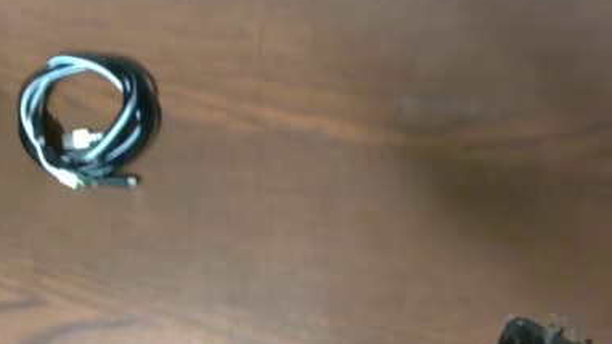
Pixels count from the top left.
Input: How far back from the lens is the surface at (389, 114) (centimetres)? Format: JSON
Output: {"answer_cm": 46.2}
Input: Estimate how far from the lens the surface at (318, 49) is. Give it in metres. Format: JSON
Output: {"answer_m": 0.487}
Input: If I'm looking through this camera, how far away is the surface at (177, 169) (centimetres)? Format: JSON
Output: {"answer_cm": 45.0}
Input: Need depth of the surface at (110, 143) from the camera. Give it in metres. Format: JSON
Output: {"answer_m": 0.444}
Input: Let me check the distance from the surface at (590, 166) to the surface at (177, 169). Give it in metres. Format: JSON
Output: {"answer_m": 0.331}
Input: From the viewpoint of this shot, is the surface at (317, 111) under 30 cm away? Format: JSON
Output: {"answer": false}
